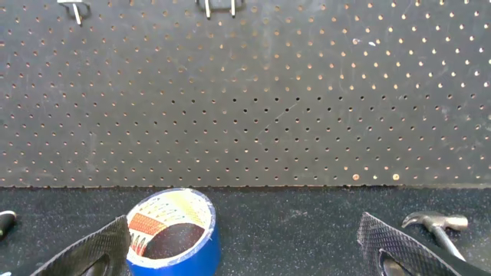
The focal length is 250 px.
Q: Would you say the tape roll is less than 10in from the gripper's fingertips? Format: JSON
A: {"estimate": true}
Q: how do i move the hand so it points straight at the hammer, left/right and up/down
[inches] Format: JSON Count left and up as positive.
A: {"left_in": -7.8, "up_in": -4.9}
